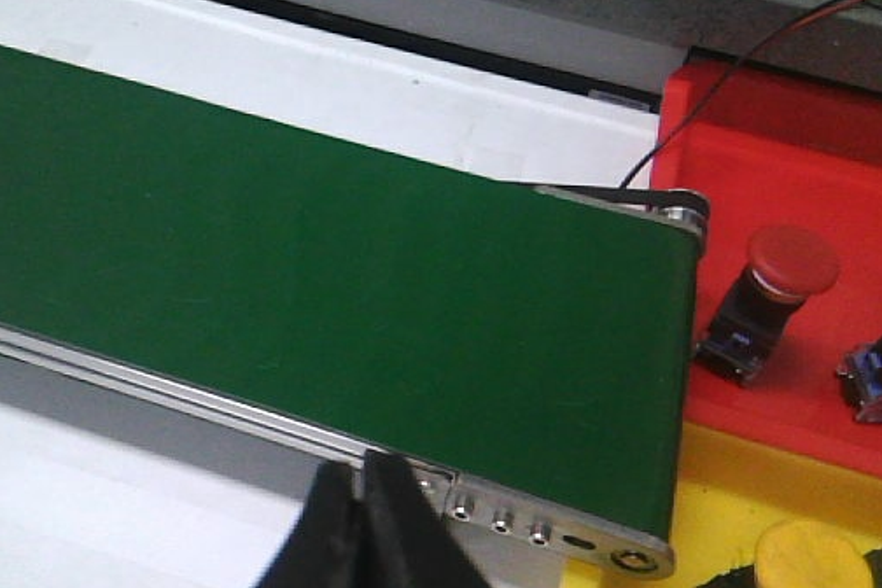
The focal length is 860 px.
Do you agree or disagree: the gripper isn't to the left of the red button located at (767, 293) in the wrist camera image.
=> disagree
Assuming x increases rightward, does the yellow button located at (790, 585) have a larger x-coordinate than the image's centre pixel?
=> yes
